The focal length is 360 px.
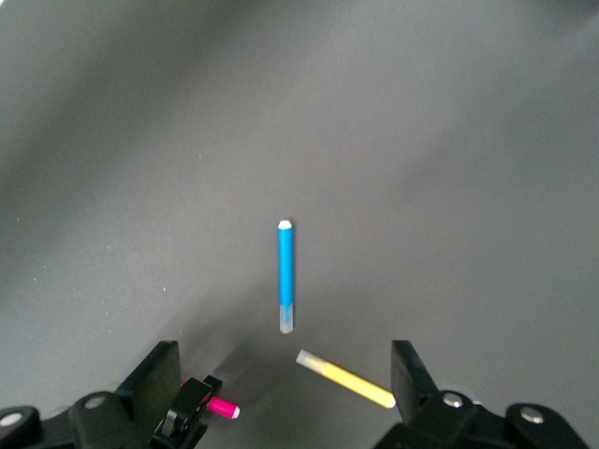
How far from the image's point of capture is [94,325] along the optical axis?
1.471ft

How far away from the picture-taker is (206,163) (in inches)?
15.88

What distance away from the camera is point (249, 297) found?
0.431 m

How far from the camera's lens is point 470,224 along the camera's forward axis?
0.402 m

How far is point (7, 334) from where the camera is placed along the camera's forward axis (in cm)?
45.7

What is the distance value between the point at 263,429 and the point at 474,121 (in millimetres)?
449

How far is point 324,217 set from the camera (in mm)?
409

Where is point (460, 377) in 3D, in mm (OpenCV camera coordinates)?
(193, 185, 438)

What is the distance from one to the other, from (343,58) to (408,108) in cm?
8.5

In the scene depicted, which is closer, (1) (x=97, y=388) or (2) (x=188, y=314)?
(2) (x=188, y=314)

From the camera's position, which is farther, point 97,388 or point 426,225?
point 97,388

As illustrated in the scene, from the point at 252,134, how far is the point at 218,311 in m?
0.212

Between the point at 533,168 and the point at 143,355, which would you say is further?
the point at 143,355

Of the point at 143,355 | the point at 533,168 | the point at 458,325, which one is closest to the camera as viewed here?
the point at 533,168

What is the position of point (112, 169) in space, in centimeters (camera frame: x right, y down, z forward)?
(-21.6, -6.4, 41.0)

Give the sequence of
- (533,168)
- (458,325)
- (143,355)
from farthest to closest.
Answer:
(143,355)
(458,325)
(533,168)

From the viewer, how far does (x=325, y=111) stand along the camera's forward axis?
15.23 inches

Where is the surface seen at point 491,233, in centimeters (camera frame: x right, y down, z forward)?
(21.2, 0.8, 40.3)

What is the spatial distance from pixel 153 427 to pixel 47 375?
0.459 metres

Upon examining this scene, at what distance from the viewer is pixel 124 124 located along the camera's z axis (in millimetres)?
399

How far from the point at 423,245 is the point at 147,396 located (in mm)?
347

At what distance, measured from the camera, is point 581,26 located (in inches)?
14.18

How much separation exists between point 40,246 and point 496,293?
0.542m
